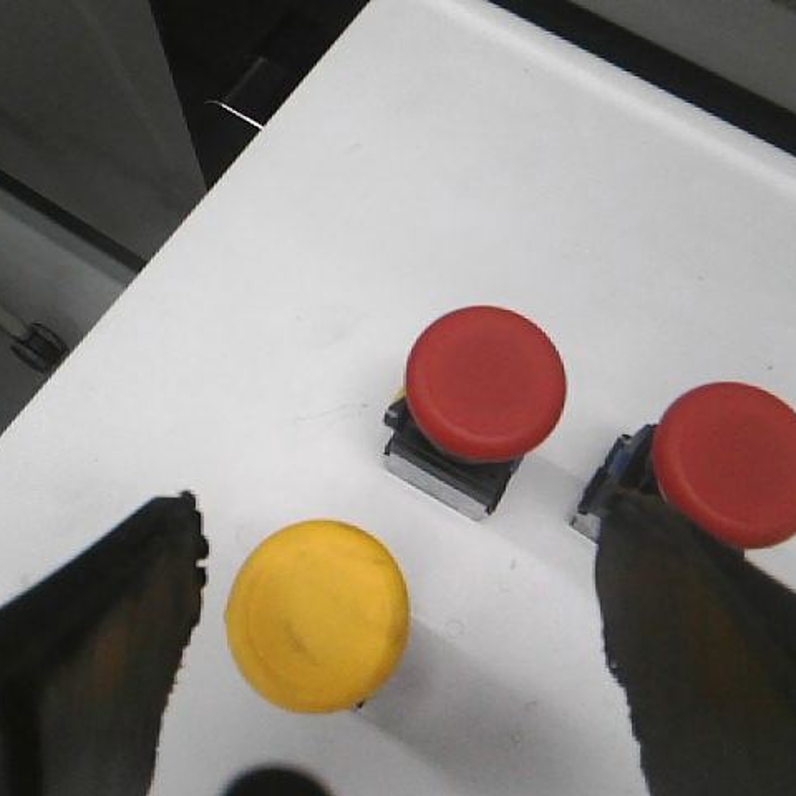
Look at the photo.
Q: What's the z-distance of the yellow button from the camera (centimeters)?
A: 17 cm
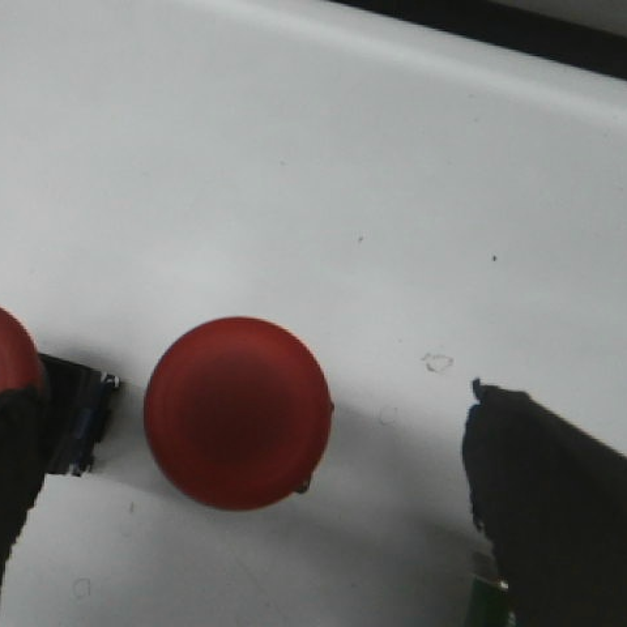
Q: What's the z-distance of the red button from the camera (centimeters)?
A: 13 cm
